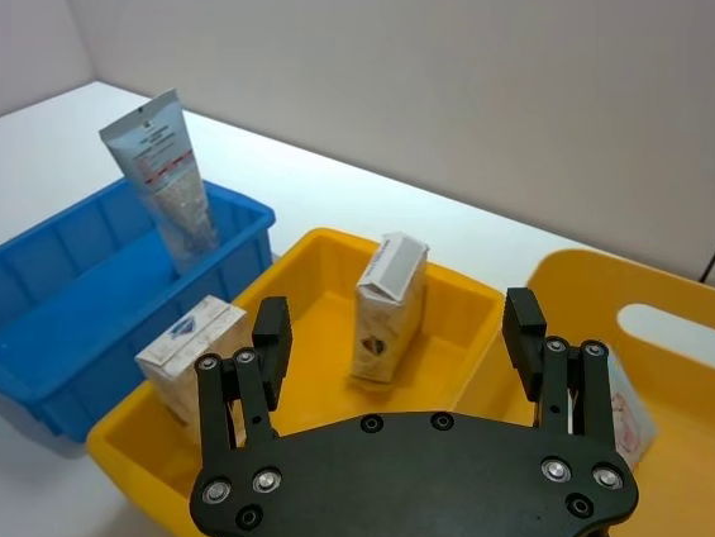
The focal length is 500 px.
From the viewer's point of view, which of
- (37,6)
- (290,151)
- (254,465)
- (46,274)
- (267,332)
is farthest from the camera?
(37,6)

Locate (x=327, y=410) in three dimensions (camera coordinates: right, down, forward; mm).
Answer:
(-23, 107, 379)

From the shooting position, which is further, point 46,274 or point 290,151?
point 290,151

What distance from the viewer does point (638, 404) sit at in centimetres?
34.1

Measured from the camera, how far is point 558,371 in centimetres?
14.8

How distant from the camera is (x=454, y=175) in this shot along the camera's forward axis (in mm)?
559

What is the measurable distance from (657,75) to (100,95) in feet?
2.630

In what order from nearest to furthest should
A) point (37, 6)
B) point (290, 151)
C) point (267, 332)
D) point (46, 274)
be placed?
point (267, 332) → point (46, 274) → point (290, 151) → point (37, 6)

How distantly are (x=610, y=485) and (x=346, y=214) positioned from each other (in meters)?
0.476

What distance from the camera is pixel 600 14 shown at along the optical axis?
1.254ft

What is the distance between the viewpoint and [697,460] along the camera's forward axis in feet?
1.107

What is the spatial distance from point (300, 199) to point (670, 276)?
0.397 metres

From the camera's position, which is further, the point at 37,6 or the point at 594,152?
the point at 37,6

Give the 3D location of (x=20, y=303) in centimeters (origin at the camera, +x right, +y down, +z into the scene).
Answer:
(-30.7, 3.2, 46.4)

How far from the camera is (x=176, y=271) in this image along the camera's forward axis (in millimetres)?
500

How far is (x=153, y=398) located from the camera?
318mm

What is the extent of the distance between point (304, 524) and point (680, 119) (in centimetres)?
44.0

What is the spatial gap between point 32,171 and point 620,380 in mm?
717

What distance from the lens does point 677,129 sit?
400 mm

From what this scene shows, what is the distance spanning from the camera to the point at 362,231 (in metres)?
0.538

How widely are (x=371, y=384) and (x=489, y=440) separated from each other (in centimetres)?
28.4

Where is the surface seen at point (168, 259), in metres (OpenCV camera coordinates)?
(-0.193, -0.010, 0.517)

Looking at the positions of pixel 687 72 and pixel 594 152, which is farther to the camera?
pixel 594 152
